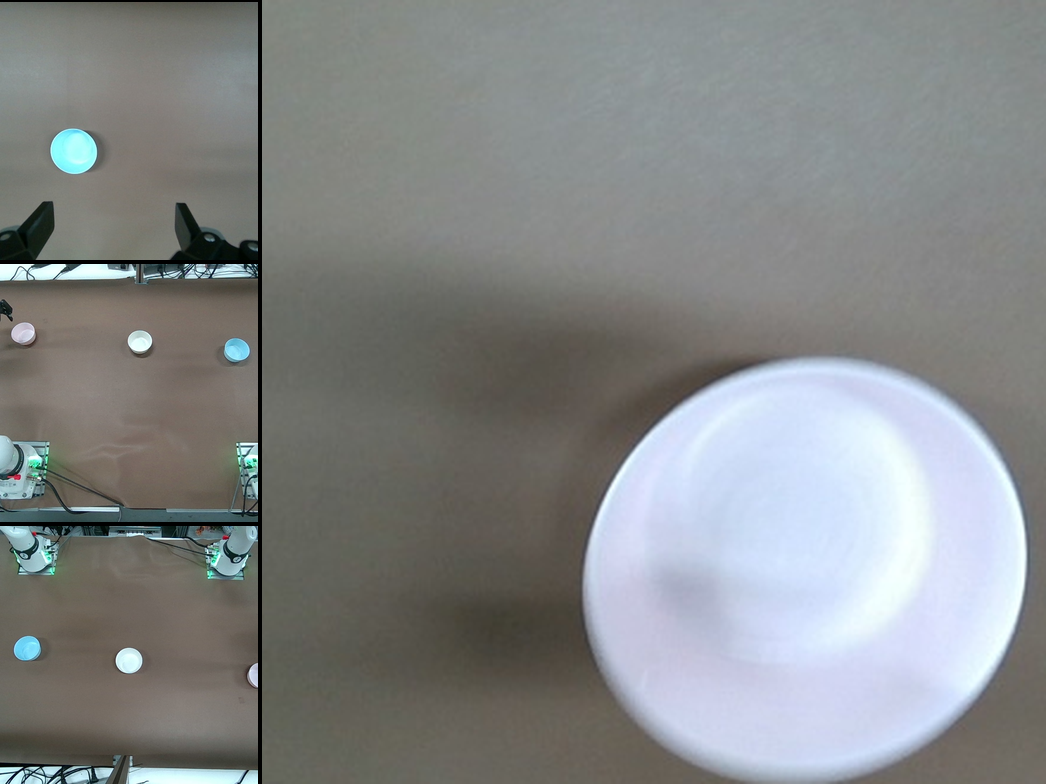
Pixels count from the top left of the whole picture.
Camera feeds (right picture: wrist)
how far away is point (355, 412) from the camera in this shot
27.5 cm.
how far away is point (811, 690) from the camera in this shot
28.9 cm.
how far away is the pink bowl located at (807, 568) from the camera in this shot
28.7 cm.
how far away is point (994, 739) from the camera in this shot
30.5 cm.
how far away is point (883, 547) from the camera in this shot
28.5 cm.
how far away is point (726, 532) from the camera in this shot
28.4 cm.
